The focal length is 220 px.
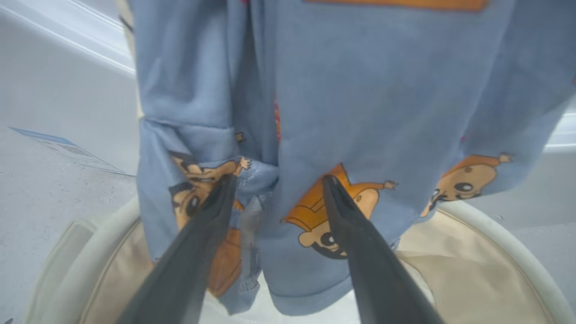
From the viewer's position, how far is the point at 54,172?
30.5cm

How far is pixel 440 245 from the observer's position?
0.15 m

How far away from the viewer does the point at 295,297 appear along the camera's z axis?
0.13m

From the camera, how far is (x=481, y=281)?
0.14 meters

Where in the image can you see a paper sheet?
[67, 150]

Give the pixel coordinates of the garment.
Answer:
[359, 112]

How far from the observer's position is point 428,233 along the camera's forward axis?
0.512 ft
